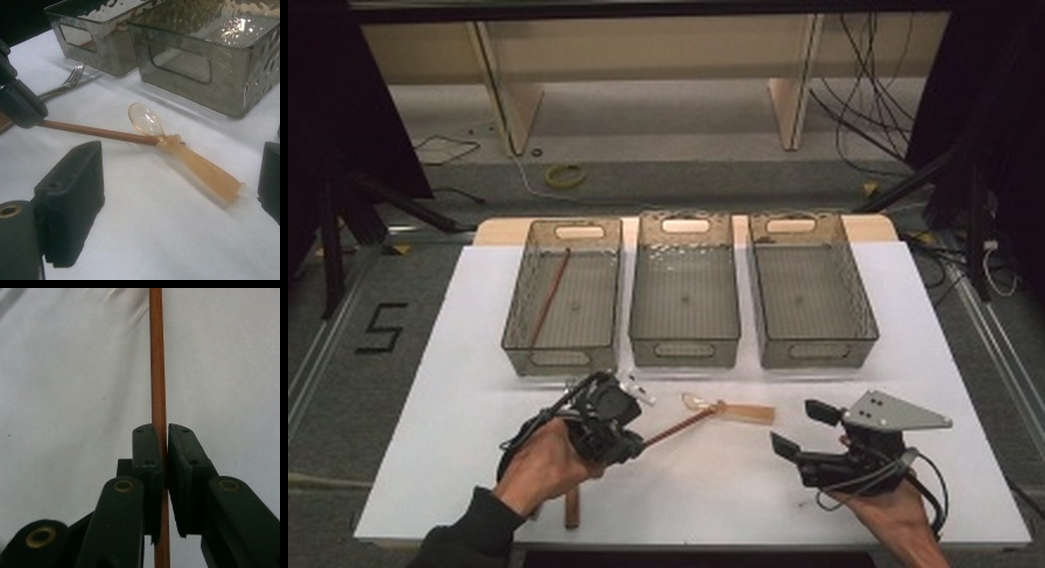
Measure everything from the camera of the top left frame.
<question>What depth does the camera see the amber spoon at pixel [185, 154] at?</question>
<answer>The camera is 228 mm from the amber spoon at pixel [185, 154].</answer>
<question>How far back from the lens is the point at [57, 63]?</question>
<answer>423 mm from the camera.</answer>
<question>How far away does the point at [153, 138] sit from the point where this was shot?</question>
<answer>Maybe 246 mm.</answer>
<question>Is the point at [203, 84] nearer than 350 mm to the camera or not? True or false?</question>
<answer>True</answer>
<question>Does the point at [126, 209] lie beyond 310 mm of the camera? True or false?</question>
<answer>False</answer>
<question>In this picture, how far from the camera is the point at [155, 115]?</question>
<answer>281 mm, roughly.</answer>
